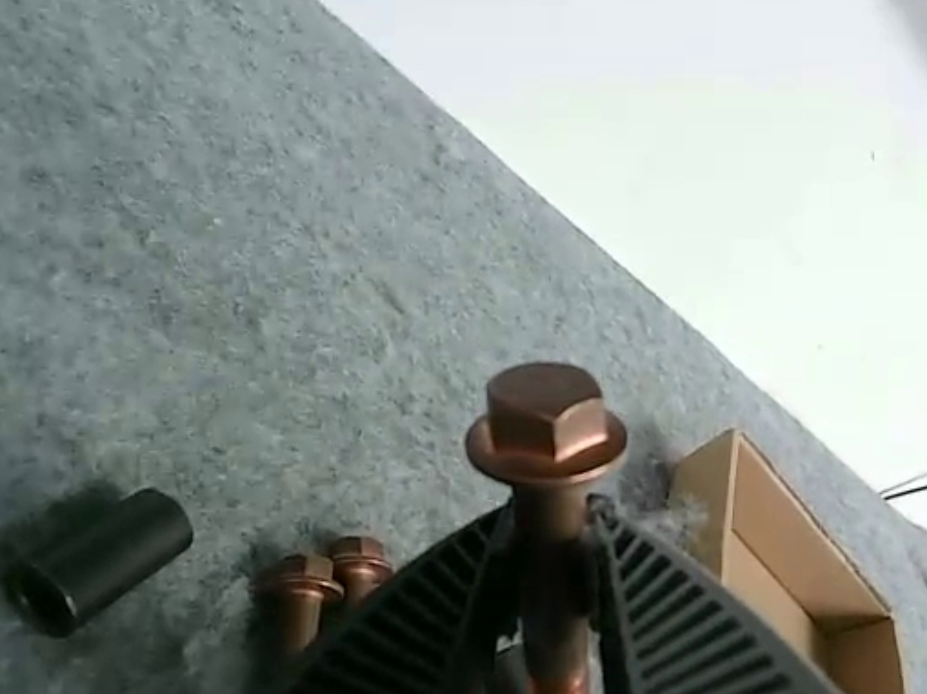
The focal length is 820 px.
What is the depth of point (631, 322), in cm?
47.1
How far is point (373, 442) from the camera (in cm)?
26.0
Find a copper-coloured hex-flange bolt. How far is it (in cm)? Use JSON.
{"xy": [364, 567], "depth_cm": 21.6}
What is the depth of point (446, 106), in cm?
41.9
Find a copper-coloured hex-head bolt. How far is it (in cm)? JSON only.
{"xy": [300, 584], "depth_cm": 20.0}
